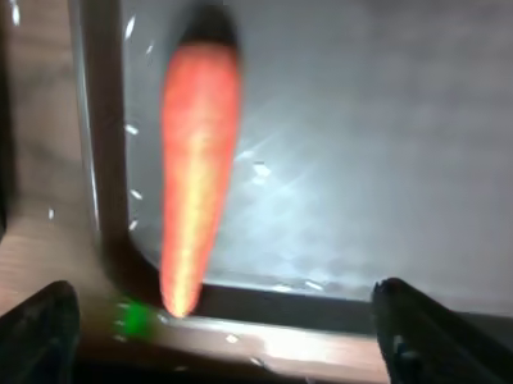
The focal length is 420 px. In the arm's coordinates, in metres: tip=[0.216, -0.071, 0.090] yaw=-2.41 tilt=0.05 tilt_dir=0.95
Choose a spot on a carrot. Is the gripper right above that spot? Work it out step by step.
Carrot: at (201, 95)
Where the gripper would land: (235, 145)
Gap right in the image ≈ -0.012 m
Gap up in the image ≈ 0.024 m
Image right, in the arm's axes = (cos(yaw), sin(yaw)) = (cos(-2.41), sin(-2.41)) = (-0.744, -0.668)
Image up, in the arm's axes = (-sin(yaw), cos(yaw)) = (0.668, -0.744)
Move = gap right × image right + gap up × image up = -0.012 × (-0.744, -0.668) + 0.024 × (0.668, -0.744) = (0.025, -0.010) m
Goal = tip + move = (0.216, -0.071) + (0.025, -0.010) = (0.241, -0.081) m
Length of the move = √(0.025² + (-0.010)²) = 0.027 m
Lined up (within 0.02 m)? 0.027 ≥ 0.02, so no
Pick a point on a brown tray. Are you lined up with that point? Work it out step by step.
Brown tray: at (435, 160)
Where the gripper would land: (235, 145)
Gap right in the image ≈ 0.087 m
Gap up in the image ≈ -0.009 m
Image right, in the arm's axes = (cos(yaw), sin(yaw)) = (cos(-2.41), sin(-2.41)) = (-0.744, -0.668)
Image up, in the arm's axes = (-sin(yaw), cos(yaw)) = (0.668, -0.744)
Move = gap right × image right + gap up × image up = 0.087 × (-0.744, -0.668) + (-0.009) × (0.668, -0.744) = (-0.071, -0.051) m
Goal = tip + move = (0.216, -0.071) + (-0.071, -0.051) = (0.145, -0.122) m
Length of the move = √((-0.071)² + (-0.051)²) = 0.087 m
Lined up (within 0.02 m)? 0.087 ≥ 0.02, so no
